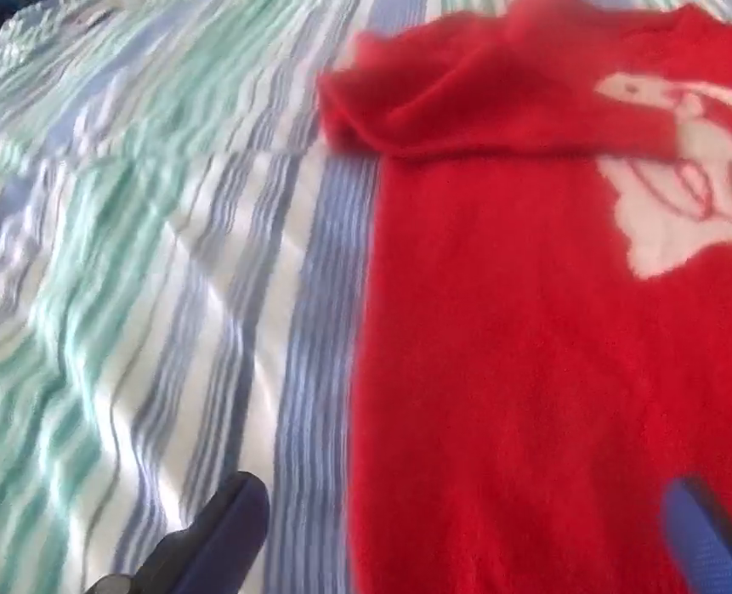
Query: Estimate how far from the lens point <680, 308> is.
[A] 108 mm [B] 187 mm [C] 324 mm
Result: B
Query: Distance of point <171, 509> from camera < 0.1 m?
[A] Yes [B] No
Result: B
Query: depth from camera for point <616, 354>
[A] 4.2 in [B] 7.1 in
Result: B
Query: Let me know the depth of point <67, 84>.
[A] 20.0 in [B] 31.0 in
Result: A
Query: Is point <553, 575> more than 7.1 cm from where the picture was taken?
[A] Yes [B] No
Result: A
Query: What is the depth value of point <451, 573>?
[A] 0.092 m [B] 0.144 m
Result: B
